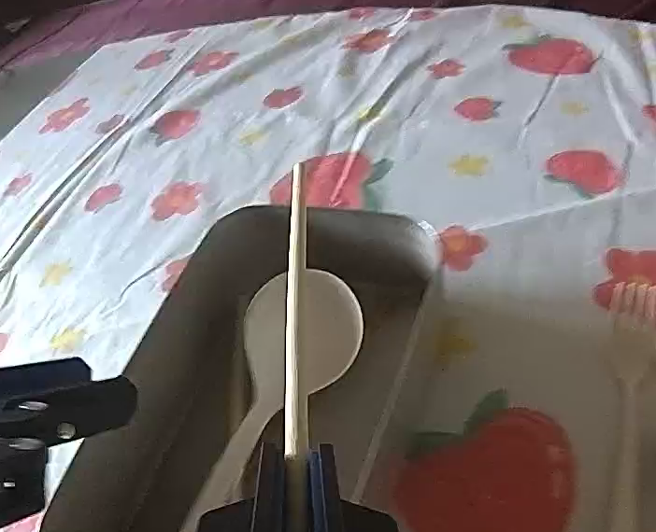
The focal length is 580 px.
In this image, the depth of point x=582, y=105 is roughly 0.398 meters.
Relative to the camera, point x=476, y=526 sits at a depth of 0.215 meters.
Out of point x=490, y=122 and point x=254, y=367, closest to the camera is point x=254, y=367.
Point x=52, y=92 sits 0.674 meters from the camera.
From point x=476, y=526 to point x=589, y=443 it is 0.063 meters.
